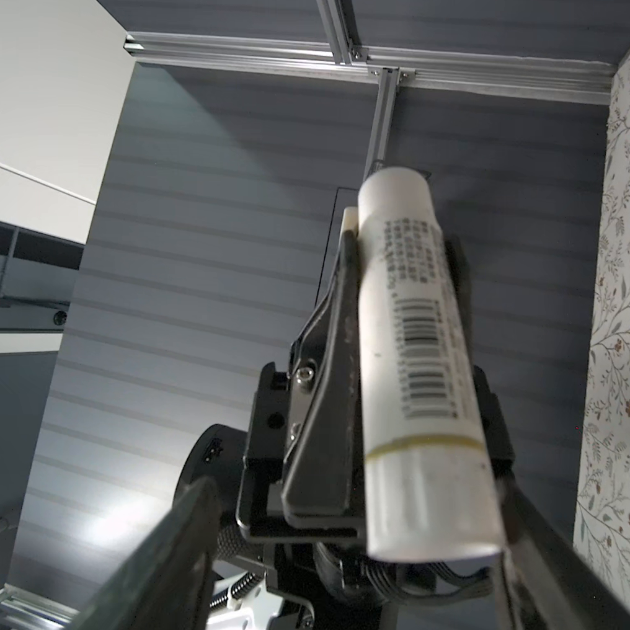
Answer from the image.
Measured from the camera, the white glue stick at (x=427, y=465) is 0.08 m away.
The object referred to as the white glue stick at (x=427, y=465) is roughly 0.09 m long.
